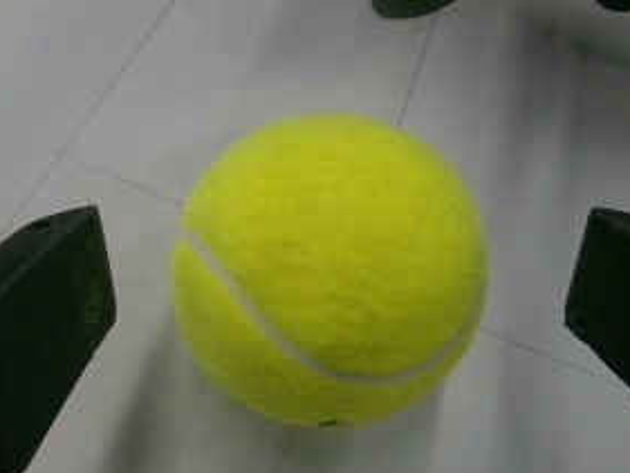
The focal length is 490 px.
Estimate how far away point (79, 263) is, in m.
0.076
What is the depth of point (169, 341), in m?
0.129
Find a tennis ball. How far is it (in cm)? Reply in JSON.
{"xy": [330, 258], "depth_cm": 7.9}
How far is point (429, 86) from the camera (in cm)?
18.7
